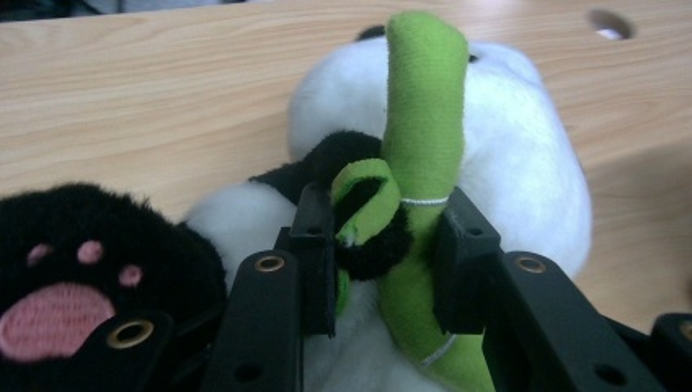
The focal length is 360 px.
Q: If you stretched a string from the green bamboo stalk seen at (425, 105) straight to pixel (39, 89), how long would it be? Measure in centimetres.
A: 26.8 cm.
Q: Which of pixel (506, 358) and pixel (121, 97) is the camera farther from?
A: Pixel (121, 97).
Q: How far does the camera sit from the green bamboo stalk seen at (425, 105)? Measure in centimetres.
A: 8.1 cm.
